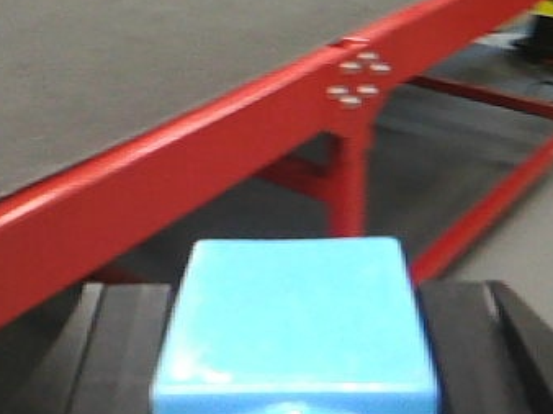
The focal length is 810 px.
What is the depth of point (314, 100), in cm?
91.0
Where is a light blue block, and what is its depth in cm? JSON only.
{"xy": [295, 362], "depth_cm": 9.2}
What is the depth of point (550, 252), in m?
2.411
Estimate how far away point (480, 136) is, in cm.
313.3
